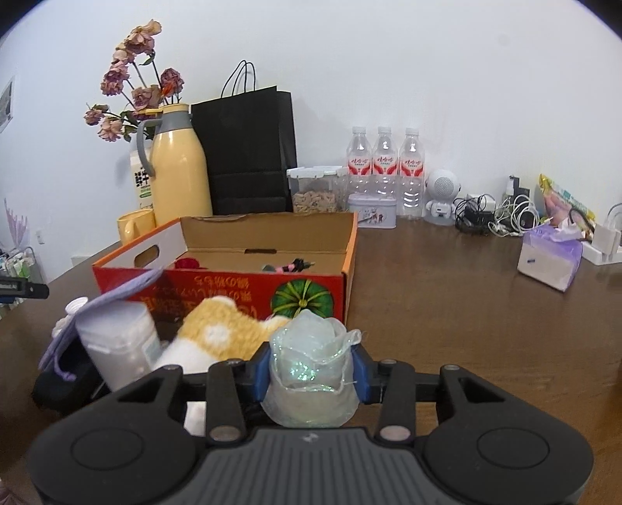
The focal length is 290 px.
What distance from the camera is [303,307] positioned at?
26.1 centimetres

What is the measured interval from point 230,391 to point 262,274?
0.596 feet

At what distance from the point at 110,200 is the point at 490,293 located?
1.207 meters

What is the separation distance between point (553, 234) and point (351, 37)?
0.629 m

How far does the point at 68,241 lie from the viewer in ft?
3.481

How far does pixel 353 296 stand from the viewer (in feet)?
1.137

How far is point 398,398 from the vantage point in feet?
0.236

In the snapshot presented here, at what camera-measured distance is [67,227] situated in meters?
1.023

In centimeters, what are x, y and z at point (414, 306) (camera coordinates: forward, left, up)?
(32.1, -12.0, -3.0)

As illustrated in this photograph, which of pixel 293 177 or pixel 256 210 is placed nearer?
pixel 293 177

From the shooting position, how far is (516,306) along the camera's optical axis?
0.984 feet

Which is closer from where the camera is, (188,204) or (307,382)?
(307,382)

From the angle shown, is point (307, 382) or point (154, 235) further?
point (154, 235)

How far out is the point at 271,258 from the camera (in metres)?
0.463

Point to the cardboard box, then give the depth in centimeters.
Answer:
[311,288], 25.0 centimeters

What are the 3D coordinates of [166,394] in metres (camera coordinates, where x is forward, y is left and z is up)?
(0.070, 0.041, -0.032)

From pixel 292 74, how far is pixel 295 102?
8.2 cm

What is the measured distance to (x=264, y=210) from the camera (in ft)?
2.172
